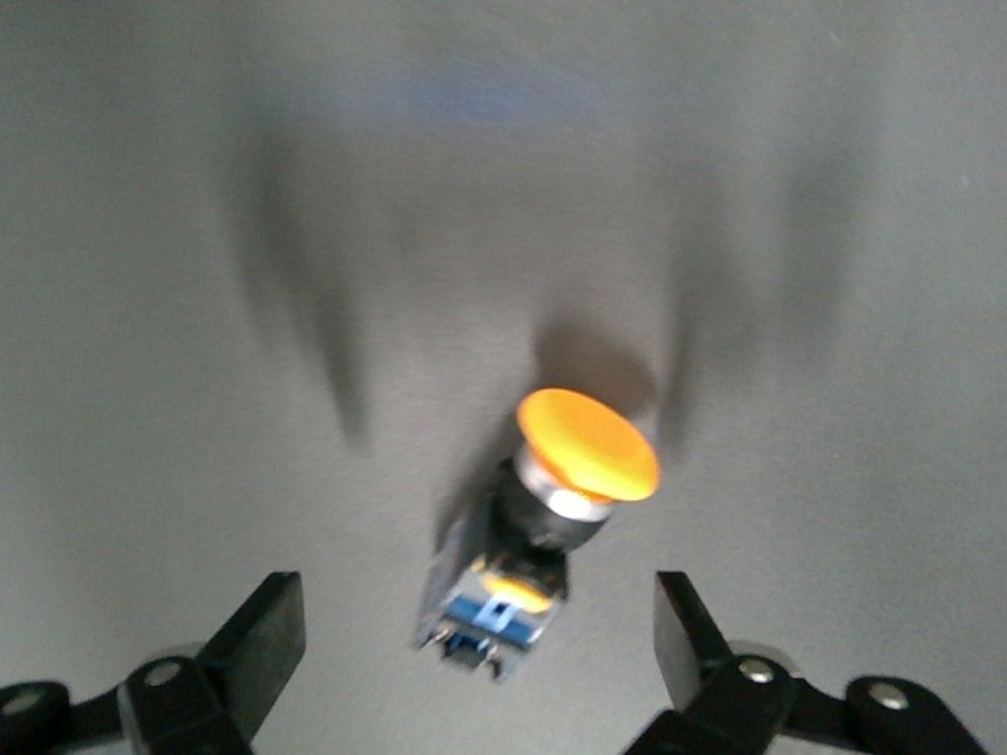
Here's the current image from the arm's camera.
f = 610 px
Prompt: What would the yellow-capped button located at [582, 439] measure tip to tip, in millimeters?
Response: 38

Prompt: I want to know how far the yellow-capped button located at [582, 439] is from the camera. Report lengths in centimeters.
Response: 15.0

